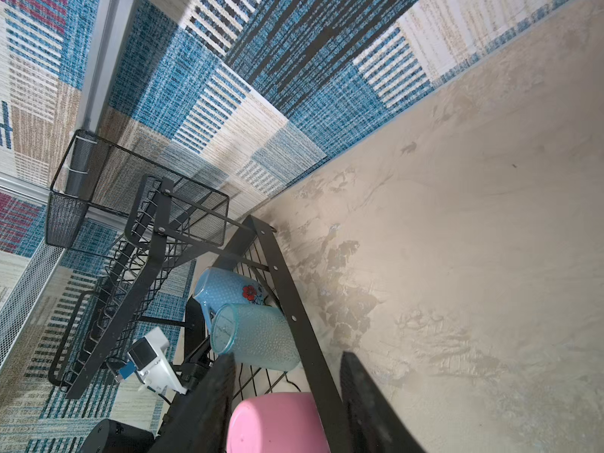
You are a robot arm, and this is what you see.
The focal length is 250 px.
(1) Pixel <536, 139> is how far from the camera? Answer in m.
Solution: 0.281
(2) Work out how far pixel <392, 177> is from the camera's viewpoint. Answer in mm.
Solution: 393
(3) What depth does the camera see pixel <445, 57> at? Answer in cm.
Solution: 38.1
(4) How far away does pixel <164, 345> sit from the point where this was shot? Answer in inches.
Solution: 13.8
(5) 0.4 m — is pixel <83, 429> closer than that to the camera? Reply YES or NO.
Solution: NO.
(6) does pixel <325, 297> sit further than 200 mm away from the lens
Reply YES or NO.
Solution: YES.
